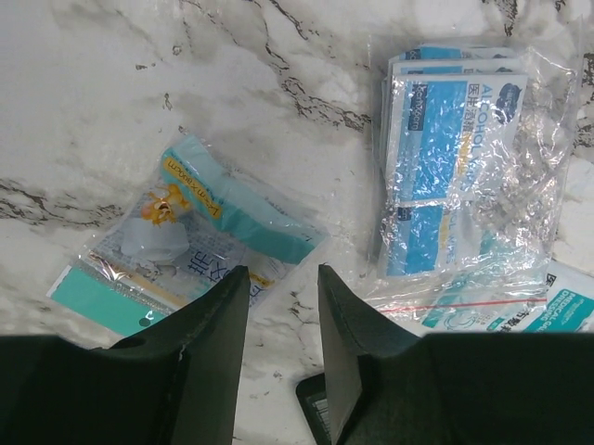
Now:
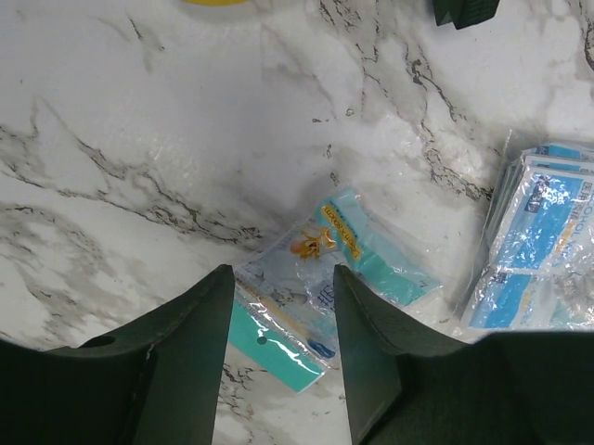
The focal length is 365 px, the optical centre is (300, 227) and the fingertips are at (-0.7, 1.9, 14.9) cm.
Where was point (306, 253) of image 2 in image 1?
[158, 217]
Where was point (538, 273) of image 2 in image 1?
[447, 201]
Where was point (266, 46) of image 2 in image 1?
out of view
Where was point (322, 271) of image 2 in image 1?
[184, 235]
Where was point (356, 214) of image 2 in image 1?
[206, 164]
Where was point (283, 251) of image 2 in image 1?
[135, 219]
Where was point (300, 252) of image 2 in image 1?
[151, 217]
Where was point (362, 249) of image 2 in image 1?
[220, 204]
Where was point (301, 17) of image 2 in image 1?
out of view
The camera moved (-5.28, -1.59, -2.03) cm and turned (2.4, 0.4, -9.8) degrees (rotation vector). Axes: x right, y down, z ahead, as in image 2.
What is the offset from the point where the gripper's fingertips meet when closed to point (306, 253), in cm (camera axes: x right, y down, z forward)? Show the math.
Same point in image 1: (158, 217)
Lens distortion: small
With the camera's turn undone = (158, 217) rotated by (-2.4, -0.4, 9.8) degrees = (158, 208)
Disparity in x = 158 - 306 = -148 px
Pixels from centre = 158 - 300 = -142 px
Depth = (focal length * move right - pixels from centre * move ahead) / disparity = (365 * (-5.28) - (-142) * (-2.03)) / (-148) = (-1927.2 - 288.26) / (-148) = -2215.46 / (-148) = 15.0 cm
Right of the camera = (x - centre x) * depth / focal length = (306 - 300) * 15.0 / 365 = 0.2 cm
Down from the camera = (y - centre y) * depth / focal length = (253 - 227) * 15.0 / 365 = 1.1 cm
From the fingertips = (right, down, depth) - fingertips = (0.2, 1.1, 15.0) - (-0.7, 1.9, 14.9) = (0.9, -0.8, 0.1) cm
Would closing now pinch that exact spot? maybe
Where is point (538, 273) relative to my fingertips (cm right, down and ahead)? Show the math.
Same point in image 1: (447, 201)
Lens distortion: small
With the camera's turn undone = (447, 201) rotated by (-2.4, -0.4, 9.8) degrees = (445, 241)
Disparity in x = 445 - 538 = -93 px
Pixels from centre = 445 - 300 = 145 px
Depth = (focal length * move right - pixels from centre * move ahead) / disparity = (365 * (-5.28) - 145 * (-2.03)) / (-93) = (-1927.2 - (-294.35)) / (-93) = -1632.85 / (-93) = 17.6 cm
Right of the camera ≈ 11.7 cm
Down from the camera ≈ 2.2 cm
From the fingertips = (right, down, depth) - fingertips = (11.7, 2.2, 17.6) - (-0.7, 1.9, 14.9) = (12.4, 0.3, 2.7) cm
Would closing now pinch that exact spot? no
